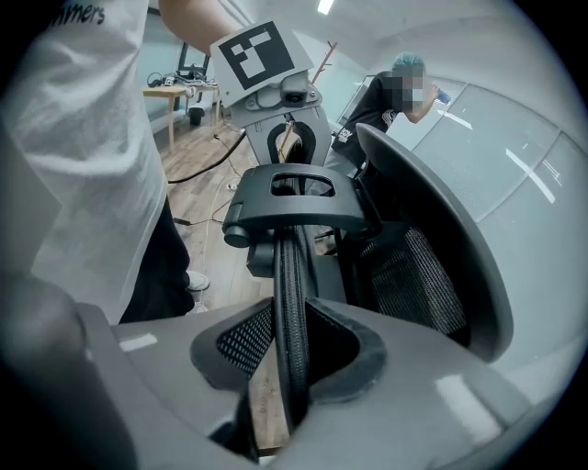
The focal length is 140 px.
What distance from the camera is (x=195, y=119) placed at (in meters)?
1.615

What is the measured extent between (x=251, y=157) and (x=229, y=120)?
4.849 feet

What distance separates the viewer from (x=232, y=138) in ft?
6.062

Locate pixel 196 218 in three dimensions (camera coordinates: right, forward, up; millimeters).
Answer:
(-796, 992, 128)

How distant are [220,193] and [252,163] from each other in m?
0.705

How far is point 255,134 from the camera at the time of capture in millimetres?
151

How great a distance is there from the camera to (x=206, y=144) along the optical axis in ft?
5.010

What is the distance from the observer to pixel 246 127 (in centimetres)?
14.1

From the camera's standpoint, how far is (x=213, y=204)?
1.124 metres

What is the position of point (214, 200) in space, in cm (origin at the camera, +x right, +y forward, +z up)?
(-72.3, 114.9, 30.3)

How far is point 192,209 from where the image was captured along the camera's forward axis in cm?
101.3

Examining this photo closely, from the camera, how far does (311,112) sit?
0.139 meters
